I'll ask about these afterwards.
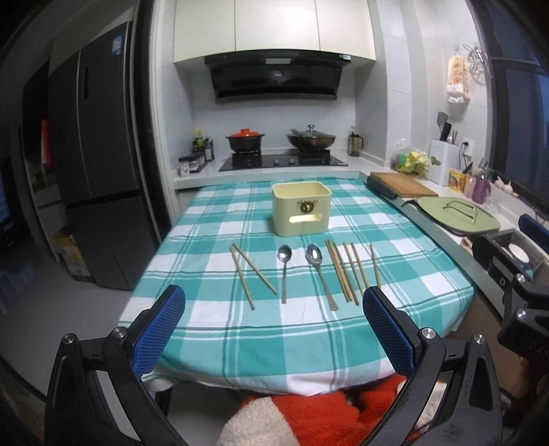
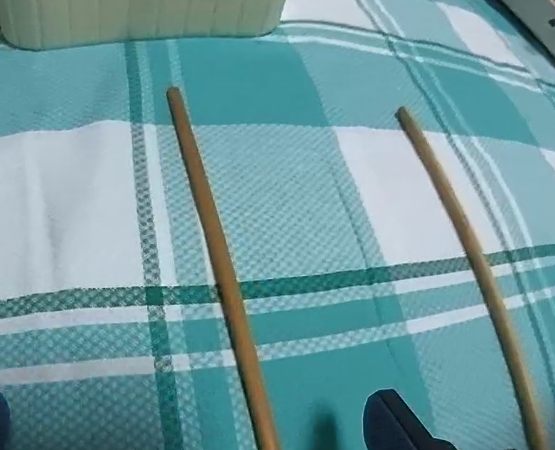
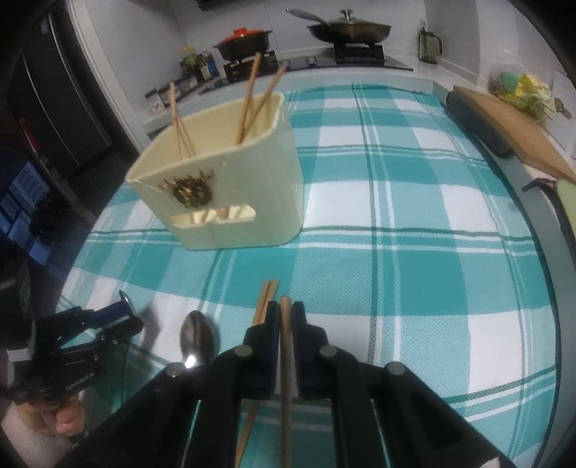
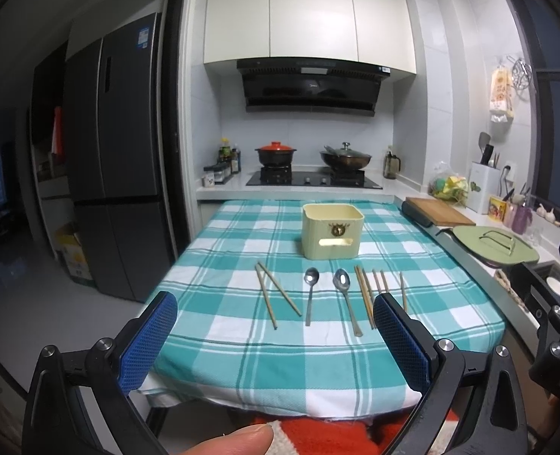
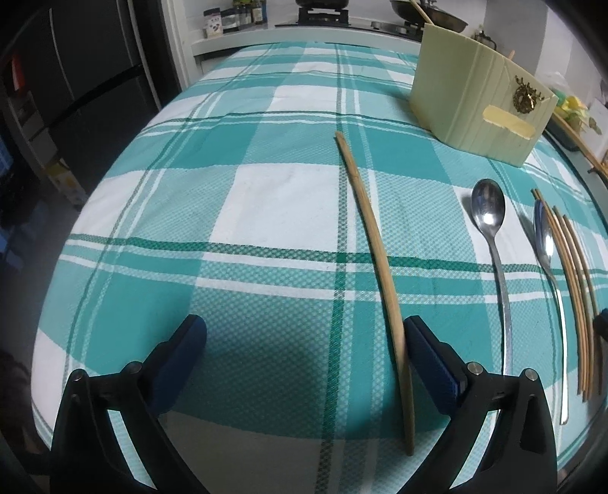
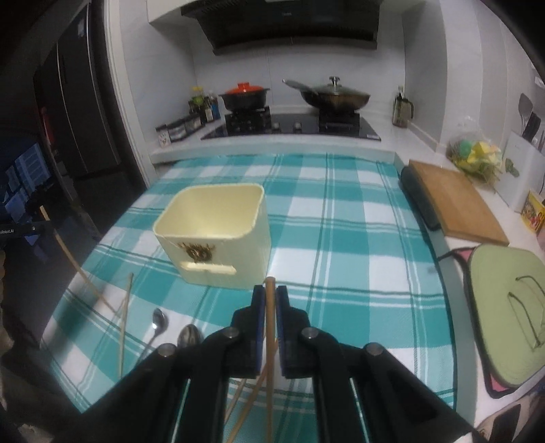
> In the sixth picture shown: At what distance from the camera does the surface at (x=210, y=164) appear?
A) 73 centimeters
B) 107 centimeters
A
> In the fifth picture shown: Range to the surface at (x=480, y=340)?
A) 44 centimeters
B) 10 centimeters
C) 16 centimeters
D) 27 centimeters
B
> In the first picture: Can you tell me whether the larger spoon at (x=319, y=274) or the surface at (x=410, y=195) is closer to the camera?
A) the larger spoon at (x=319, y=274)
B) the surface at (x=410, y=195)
A
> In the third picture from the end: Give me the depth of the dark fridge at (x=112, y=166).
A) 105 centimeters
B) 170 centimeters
A
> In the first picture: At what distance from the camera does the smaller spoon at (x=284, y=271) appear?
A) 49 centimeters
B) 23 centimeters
A
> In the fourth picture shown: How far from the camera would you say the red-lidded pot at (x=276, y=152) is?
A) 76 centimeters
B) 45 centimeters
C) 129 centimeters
C
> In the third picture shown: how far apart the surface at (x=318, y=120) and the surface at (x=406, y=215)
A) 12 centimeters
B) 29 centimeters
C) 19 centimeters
B
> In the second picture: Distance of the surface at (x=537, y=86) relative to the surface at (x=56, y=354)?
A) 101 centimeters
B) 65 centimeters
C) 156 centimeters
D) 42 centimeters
D
